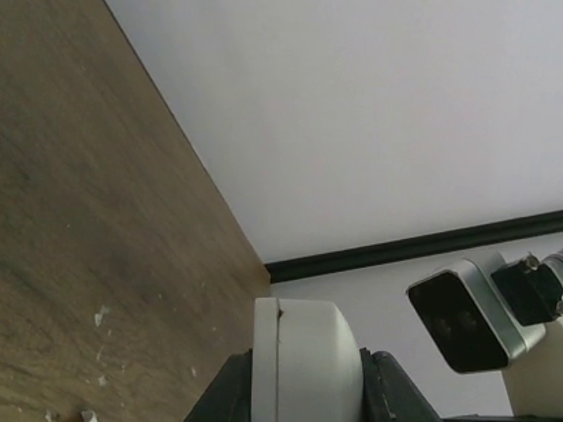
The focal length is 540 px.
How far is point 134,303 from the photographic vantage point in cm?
45.5

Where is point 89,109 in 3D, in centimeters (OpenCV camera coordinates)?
(-15.6, -8.3, 44.0)

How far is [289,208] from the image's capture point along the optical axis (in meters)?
0.855

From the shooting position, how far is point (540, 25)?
1.972ft

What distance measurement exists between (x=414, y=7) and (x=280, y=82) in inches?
7.00

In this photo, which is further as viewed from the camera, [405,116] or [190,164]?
[405,116]

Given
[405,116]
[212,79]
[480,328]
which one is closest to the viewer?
[480,328]

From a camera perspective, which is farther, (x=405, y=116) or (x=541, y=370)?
(x=405, y=116)

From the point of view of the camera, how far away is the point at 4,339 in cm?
30.1

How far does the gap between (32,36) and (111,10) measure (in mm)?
192

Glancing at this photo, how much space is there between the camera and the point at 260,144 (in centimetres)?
73.2

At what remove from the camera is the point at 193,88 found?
64.3 centimetres

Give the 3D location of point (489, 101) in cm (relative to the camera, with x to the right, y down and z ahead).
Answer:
(27.8, -14.6, 69.6)

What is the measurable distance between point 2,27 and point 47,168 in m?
0.095

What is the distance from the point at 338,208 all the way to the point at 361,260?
0.147 meters

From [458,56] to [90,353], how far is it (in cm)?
51.5

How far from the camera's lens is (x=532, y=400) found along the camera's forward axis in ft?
0.666

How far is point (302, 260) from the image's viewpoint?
98.4 centimetres

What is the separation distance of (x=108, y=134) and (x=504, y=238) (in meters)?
0.725

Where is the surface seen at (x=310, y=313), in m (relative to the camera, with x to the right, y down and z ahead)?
(0.005, 0.016, 0.086)

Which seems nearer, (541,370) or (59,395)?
(541,370)

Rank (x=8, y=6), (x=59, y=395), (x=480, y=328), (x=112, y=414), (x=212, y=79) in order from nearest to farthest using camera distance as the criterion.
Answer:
(x=480, y=328) < (x=59, y=395) < (x=8, y=6) < (x=112, y=414) < (x=212, y=79)

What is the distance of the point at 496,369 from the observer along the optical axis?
0.197 meters
